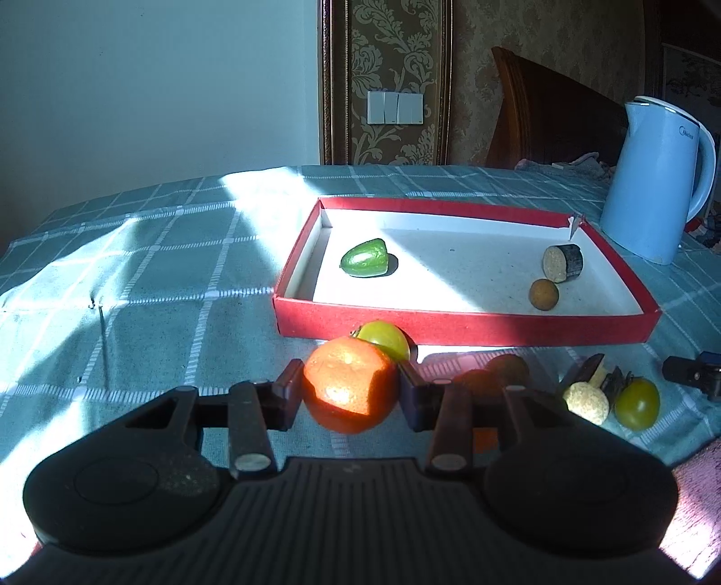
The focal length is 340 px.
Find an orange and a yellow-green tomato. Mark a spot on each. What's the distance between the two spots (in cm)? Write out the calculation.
Orange: pixel (349, 376), depth ≈ 12.5 cm
Yellow-green tomato: pixel (381, 334), depth ≈ 18.6 cm
Offset in the image plane ≈ 1.9 cm
Depth offset = 18.6 - 12.5 = 6.1 cm
Total distance = sqrt(offset in the image plane^2 + depth offset^2) = sqrt(1.9^2 + 6.1^2) = 6.4 cm
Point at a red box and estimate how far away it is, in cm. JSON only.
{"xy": [426, 226], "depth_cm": 36.1}
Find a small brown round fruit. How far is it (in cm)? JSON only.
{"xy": [544, 293], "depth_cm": 23.8}
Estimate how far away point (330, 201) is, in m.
0.358
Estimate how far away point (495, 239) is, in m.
0.347
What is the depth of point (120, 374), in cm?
18.7
